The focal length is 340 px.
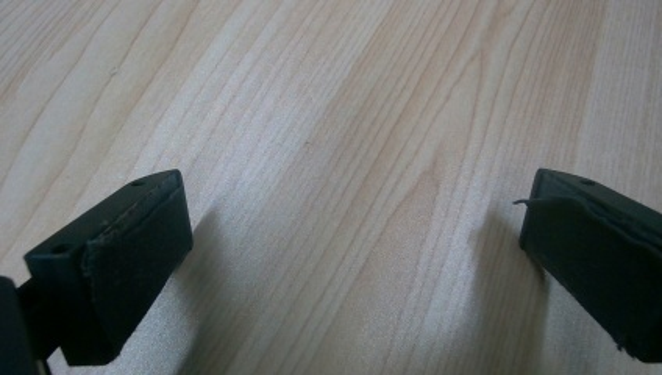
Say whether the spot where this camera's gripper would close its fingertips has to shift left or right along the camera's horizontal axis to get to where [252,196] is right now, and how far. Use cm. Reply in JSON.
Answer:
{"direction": "left", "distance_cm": 3.3}

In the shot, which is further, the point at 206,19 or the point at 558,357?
the point at 206,19

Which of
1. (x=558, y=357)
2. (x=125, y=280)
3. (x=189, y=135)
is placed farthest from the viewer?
(x=189, y=135)

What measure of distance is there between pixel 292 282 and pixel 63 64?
113mm

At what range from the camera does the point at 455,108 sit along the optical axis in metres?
0.113

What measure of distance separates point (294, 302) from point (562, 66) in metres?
0.122

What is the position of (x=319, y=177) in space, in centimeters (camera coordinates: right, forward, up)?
(-0.4, 10.4, 0.3)

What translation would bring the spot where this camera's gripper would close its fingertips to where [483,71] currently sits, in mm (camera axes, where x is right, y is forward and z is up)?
(44, 8, 43)

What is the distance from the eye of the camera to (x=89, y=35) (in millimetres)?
126

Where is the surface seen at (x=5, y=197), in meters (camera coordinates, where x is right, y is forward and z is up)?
(-0.097, 0.100, -0.003)

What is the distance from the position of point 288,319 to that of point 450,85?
0.092m

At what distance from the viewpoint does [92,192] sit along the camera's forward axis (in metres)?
0.101

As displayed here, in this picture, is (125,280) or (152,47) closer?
(125,280)

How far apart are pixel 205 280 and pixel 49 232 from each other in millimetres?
48

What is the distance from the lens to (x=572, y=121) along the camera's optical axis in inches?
4.40

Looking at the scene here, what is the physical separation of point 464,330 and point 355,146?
0.199ft

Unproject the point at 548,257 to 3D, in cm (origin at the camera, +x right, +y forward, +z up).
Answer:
(5.1, 7.8, -1.6)

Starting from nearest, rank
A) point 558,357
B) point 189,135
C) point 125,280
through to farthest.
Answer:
1. point 125,280
2. point 558,357
3. point 189,135

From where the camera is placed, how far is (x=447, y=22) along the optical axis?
0.420 feet

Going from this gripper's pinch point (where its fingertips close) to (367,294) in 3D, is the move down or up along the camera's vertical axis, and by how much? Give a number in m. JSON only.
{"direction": "down", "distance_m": 0.027}

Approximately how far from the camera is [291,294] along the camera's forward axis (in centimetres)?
9.1

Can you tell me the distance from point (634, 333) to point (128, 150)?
0.132 m

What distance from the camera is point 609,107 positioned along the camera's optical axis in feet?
0.375

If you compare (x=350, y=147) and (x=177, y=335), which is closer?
(x=177, y=335)

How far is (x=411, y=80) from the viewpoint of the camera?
11.8 cm

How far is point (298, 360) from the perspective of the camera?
85 mm

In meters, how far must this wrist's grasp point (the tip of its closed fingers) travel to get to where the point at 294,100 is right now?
0.038
